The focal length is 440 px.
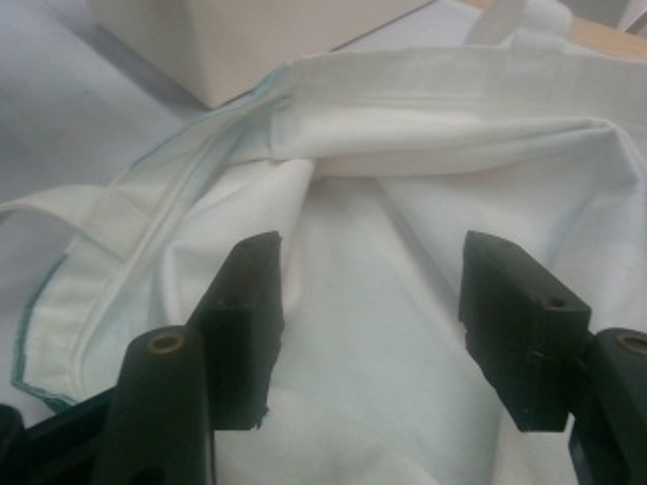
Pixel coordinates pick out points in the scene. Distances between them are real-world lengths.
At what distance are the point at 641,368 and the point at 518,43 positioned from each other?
0.618 ft

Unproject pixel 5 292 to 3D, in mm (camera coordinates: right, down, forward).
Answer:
(-172, 27, 238)

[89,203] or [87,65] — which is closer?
[89,203]

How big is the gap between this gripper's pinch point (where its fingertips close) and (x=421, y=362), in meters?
0.104

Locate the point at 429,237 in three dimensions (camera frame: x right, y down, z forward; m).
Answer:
(0.055, -0.003, 0.226)

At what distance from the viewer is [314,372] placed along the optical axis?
7.89 inches

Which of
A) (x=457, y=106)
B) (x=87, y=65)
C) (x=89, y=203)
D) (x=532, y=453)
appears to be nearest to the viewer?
(x=532, y=453)

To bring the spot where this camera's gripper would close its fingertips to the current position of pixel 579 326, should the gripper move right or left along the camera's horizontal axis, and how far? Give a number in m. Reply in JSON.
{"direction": "right", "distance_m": 0.030}

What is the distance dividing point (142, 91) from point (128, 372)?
0.339m

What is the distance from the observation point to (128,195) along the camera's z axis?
8.01 inches

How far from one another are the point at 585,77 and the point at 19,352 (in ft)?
0.868

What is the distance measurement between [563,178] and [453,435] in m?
0.135

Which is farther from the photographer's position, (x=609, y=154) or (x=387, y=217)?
(x=387, y=217)

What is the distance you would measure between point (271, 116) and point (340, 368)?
5.15 inches

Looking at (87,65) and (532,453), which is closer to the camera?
(532,453)

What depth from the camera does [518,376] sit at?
7.7 cm

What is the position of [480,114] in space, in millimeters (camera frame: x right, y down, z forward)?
(80, -66, 223)

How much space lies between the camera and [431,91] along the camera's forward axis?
224 mm

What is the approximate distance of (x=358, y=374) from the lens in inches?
7.79

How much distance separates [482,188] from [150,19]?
0.861ft

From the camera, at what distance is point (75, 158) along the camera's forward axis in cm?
30.3

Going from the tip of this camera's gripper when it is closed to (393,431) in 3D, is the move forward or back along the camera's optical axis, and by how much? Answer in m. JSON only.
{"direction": "forward", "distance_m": 0.069}

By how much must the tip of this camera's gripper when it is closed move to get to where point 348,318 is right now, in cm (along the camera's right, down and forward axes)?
(0.1, 2.9, 10.4)

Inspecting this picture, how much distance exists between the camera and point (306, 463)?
6.06 inches

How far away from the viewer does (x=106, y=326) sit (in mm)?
200

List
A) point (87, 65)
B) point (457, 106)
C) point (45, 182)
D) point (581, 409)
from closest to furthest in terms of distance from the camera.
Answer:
point (581, 409) → point (457, 106) → point (45, 182) → point (87, 65)

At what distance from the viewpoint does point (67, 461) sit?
0.199 ft
